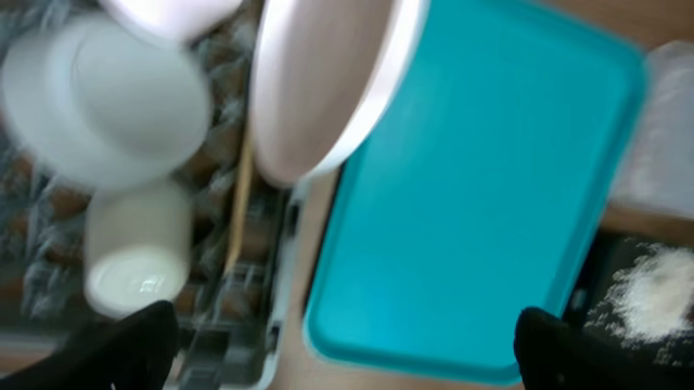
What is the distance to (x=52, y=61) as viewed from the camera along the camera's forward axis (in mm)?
184

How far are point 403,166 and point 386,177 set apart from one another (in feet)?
0.070

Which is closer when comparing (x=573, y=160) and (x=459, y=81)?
(x=459, y=81)

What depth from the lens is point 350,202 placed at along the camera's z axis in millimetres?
363

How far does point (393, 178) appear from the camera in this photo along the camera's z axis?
366 mm

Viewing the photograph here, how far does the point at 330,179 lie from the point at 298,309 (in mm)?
144

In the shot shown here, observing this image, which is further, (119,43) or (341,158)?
(119,43)

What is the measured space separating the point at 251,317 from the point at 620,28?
50.3 cm

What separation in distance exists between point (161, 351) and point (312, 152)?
0.449ft

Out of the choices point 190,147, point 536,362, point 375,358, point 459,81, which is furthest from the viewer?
point 375,358

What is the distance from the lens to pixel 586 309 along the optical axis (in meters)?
0.402

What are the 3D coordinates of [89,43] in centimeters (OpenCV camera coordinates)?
(-14.4, -8.5, 19.4)

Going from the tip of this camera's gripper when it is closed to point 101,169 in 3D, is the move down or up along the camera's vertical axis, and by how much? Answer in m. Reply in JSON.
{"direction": "up", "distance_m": 0.050}

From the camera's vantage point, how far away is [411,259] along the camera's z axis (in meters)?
0.387

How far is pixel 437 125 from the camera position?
0.364m

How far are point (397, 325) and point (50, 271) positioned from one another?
0.341m

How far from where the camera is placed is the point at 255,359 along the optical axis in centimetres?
29.8

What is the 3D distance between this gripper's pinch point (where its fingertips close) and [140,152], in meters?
0.182

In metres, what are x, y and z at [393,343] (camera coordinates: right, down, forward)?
(0.051, 0.169, 0.402)

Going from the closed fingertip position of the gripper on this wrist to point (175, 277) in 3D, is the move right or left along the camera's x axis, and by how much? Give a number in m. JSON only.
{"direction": "left", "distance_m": 0.114}

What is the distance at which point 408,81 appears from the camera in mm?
350

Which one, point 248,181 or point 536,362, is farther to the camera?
point 248,181

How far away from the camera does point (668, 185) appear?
42.7 cm

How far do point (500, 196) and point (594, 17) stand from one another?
0.216 m

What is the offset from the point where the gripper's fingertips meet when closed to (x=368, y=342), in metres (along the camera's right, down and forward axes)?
(0.023, 0.131, 0.301)

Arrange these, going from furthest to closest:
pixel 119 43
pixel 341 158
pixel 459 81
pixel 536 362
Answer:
pixel 459 81 → pixel 119 43 → pixel 341 158 → pixel 536 362

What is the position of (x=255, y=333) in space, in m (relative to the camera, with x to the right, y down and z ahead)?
(-0.089, 0.130, 0.335)
